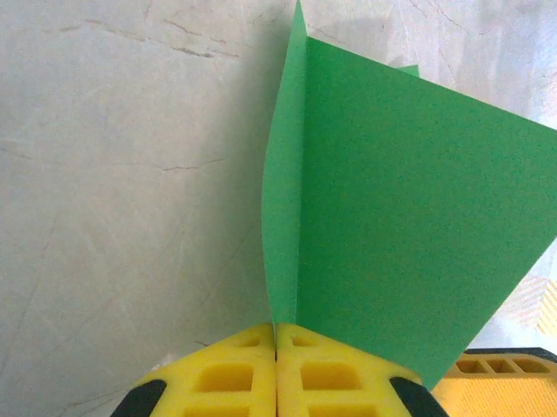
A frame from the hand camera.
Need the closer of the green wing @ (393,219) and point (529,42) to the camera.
the green wing @ (393,219)
